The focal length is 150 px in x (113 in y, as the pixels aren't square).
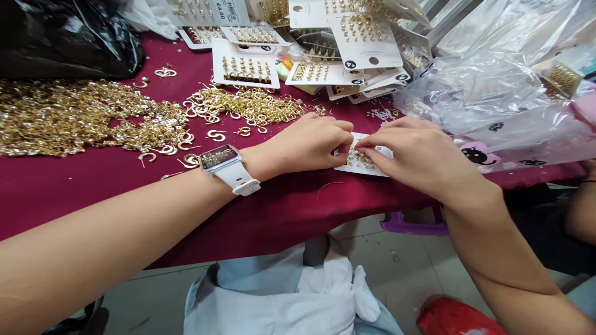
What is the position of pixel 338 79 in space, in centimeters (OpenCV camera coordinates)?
(5.1, -16.0, 20.2)

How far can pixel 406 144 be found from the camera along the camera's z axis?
4.89 inches

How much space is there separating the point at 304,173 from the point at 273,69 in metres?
0.208

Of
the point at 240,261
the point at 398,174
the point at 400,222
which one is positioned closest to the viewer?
the point at 398,174

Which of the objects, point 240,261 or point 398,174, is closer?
point 398,174

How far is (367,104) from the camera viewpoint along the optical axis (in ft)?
0.878

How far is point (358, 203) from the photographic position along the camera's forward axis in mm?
178

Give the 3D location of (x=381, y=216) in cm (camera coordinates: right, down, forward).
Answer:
(56.0, 46.1, 103.0)

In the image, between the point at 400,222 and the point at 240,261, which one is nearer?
the point at 240,261

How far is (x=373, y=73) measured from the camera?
0.214m

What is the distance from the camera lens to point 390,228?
952 mm

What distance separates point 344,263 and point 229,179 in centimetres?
30.7

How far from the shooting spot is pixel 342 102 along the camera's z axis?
0.245 m

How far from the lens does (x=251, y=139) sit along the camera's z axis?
0.176 m

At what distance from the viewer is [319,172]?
0.180 meters

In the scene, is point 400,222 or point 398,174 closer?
point 398,174

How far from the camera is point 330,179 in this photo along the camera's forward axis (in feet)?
0.593

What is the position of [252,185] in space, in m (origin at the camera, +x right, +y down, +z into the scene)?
(-0.037, 0.019, 0.110)

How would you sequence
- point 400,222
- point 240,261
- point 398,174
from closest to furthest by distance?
point 398,174
point 240,261
point 400,222

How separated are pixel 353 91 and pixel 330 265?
379mm

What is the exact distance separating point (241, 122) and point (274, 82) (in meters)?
0.099

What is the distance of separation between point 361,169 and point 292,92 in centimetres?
18.4

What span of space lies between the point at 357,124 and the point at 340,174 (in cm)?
12.4
